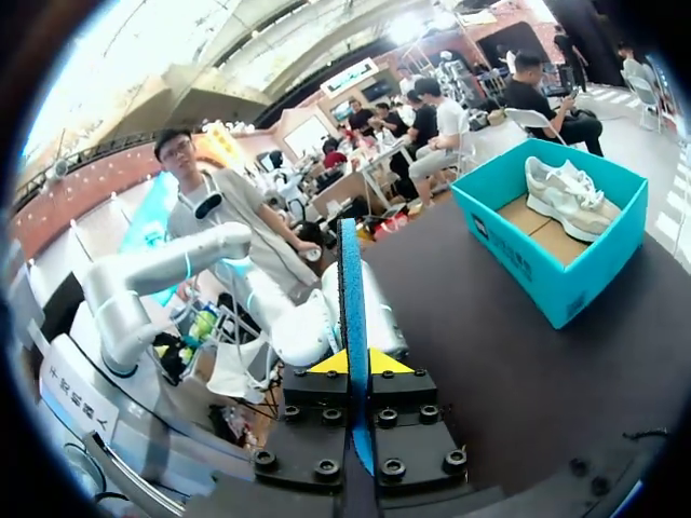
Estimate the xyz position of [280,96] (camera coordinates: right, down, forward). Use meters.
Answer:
(-2.629, -5.481, 5.520)

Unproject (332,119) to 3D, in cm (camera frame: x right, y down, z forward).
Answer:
(-93.2, -466.4, 612.7)

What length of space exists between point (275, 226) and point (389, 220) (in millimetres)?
1119

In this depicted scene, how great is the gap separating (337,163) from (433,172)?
1.992 meters

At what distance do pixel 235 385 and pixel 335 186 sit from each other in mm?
2247

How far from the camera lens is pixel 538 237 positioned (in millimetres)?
377

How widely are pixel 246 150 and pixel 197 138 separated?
2.058m

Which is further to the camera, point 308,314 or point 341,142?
point 341,142

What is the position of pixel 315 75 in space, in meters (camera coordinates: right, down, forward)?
(-1.431, -6.002, 5.177)

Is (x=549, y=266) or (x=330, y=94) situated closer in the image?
(x=549, y=266)

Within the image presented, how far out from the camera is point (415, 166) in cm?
192.9

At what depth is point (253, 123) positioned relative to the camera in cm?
591.2

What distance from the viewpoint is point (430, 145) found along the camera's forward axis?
1.761m

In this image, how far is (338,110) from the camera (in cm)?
595.5

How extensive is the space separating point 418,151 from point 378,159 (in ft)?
1.425

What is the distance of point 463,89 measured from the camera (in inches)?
117.76

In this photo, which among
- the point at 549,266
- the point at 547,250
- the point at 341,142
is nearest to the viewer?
the point at 549,266

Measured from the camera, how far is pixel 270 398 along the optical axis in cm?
162.1

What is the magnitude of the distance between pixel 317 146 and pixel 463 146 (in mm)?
5899

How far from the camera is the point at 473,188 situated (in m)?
0.487

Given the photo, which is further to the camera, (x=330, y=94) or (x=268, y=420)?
(x=330, y=94)

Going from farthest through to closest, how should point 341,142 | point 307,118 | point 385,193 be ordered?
point 307,118
point 341,142
point 385,193

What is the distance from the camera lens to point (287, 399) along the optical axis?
0.239 feet
